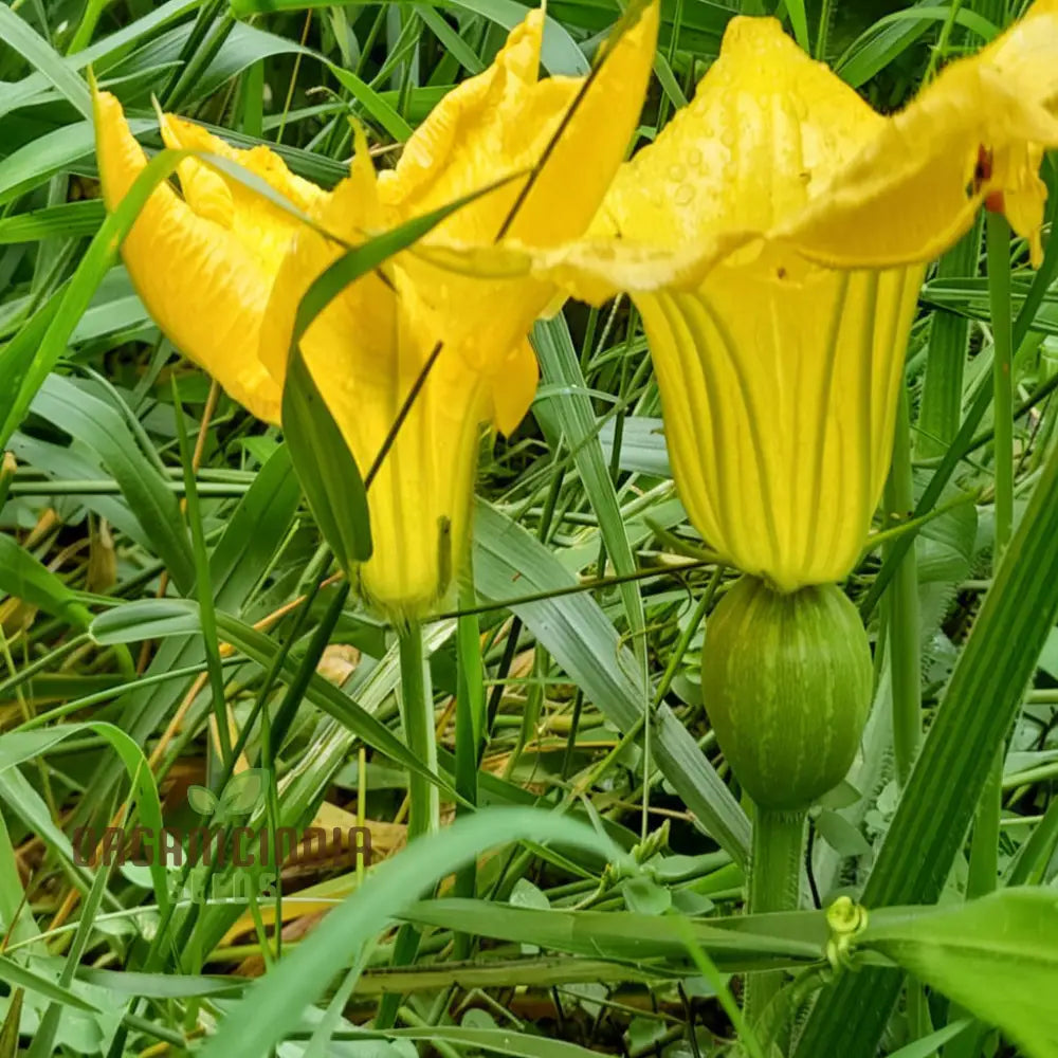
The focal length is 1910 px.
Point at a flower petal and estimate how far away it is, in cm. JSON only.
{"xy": [376, 398], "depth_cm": 36.6}
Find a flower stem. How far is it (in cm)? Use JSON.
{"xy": [905, 608], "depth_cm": 43.2}
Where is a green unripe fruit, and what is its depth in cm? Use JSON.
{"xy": [786, 689], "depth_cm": 36.5}
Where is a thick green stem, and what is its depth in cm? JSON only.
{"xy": [1004, 514], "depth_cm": 37.5}
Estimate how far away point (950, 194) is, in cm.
31.2
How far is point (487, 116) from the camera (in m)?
0.38
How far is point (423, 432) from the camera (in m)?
0.38
